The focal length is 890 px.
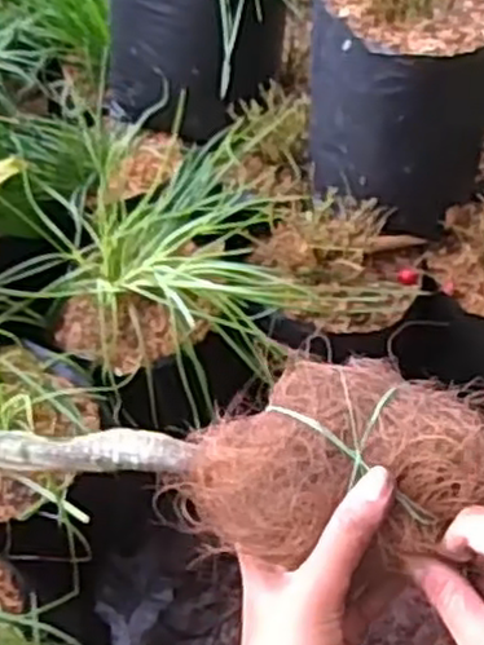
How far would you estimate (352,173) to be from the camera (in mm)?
747

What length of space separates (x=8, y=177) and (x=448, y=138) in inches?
14.32

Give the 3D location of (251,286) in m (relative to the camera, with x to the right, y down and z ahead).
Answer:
(0.010, -0.029, 0.747)

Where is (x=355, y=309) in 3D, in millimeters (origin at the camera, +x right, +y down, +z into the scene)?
(95, -10, 734)

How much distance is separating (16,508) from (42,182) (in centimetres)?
28.3

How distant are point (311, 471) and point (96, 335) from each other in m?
0.44

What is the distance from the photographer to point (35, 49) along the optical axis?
3.090 ft

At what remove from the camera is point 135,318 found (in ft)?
2.45

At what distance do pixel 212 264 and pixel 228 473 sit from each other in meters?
0.39

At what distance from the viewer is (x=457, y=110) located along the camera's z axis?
2.320 ft

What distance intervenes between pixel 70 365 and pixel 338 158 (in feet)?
0.90

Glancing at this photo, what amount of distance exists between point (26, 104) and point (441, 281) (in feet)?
1.52

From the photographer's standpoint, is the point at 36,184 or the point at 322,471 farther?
the point at 36,184

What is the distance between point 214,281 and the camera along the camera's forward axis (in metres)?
0.75

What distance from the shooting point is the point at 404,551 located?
349mm

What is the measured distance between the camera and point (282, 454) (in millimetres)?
357

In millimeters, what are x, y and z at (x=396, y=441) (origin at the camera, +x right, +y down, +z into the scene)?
(63, 48, 354)

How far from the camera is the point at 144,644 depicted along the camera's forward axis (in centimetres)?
68.4

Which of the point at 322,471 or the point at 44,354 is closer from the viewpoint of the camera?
the point at 322,471

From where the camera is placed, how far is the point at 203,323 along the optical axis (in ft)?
2.39

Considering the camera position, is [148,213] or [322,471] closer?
[322,471]
